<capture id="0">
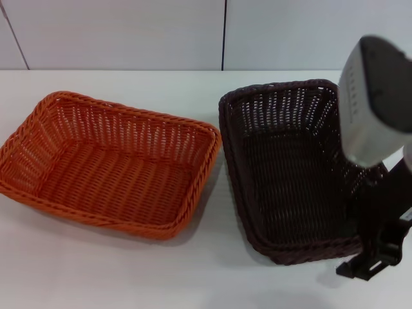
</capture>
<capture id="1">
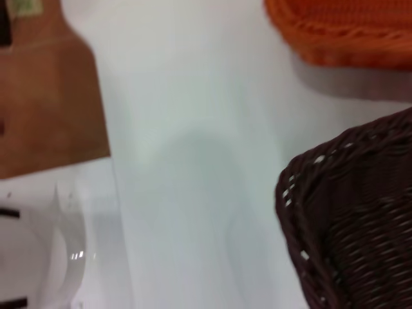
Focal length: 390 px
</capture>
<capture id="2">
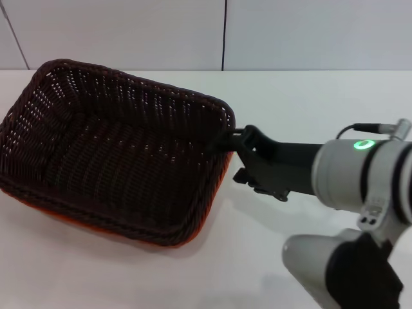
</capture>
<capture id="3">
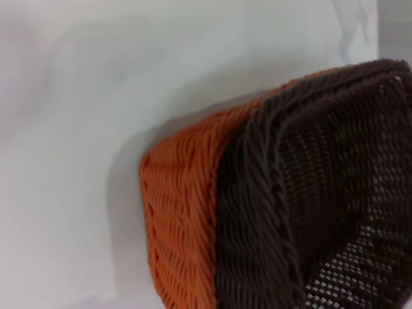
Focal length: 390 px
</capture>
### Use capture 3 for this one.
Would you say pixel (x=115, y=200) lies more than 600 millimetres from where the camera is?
No.

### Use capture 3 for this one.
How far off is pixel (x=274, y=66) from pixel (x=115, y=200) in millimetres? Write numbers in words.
Two hundred twenty-two millimetres.

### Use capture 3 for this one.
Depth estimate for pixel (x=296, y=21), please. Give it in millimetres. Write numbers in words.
Four hundred twenty-nine millimetres.

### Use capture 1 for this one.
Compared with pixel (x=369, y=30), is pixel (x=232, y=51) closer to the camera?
No.

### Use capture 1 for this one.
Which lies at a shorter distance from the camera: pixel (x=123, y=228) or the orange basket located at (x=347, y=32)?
The orange basket located at (x=347, y=32).

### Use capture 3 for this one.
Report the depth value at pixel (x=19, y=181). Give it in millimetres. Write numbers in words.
Two hundred forty-four millimetres.

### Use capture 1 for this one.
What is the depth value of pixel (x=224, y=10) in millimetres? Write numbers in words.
Three hundred seventy-six millimetres.

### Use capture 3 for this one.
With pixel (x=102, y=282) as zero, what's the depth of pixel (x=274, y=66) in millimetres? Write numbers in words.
One hundred eight millimetres.

